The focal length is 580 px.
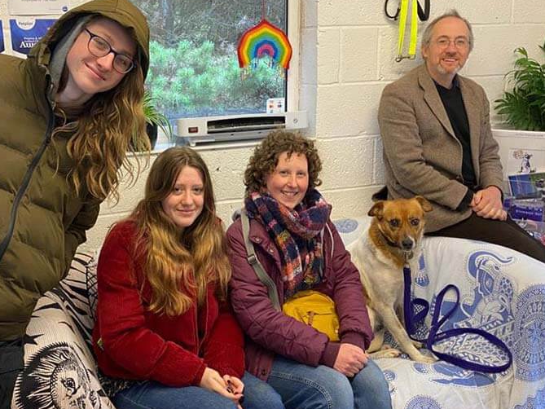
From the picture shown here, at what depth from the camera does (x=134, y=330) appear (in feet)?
5.02

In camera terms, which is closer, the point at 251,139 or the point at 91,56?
the point at 91,56

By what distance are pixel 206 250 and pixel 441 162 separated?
1211 millimetres

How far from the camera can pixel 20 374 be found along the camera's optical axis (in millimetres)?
1299

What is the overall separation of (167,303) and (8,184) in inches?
20.7

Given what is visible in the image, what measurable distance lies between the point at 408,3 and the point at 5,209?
6.46ft

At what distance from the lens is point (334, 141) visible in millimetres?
2571

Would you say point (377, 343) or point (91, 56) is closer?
point (91, 56)

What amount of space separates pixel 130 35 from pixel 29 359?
801 millimetres

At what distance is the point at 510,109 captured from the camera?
2.82 meters

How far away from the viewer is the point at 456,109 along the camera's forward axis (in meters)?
2.51

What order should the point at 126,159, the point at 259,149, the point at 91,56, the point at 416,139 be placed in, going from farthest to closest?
the point at 416,139 > the point at 259,149 > the point at 126,159 > the point at 91,56

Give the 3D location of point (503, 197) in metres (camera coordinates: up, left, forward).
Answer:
(0.03, -1.01, 2.63)

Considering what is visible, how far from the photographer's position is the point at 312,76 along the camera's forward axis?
251cm

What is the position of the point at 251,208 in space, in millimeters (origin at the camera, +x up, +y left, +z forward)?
(-11, 68, 1825)

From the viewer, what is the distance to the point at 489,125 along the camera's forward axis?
8.53 feet

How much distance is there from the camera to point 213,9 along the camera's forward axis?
7.99ft

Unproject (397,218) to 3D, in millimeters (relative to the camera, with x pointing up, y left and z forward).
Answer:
(-47, -423, 2016)

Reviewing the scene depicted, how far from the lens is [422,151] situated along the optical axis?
244 cm

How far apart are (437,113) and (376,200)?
1.47 feet

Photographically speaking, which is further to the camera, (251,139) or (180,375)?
(251,139)

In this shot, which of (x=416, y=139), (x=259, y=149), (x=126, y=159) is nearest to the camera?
(x=126, y=159)

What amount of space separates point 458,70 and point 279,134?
1.15m
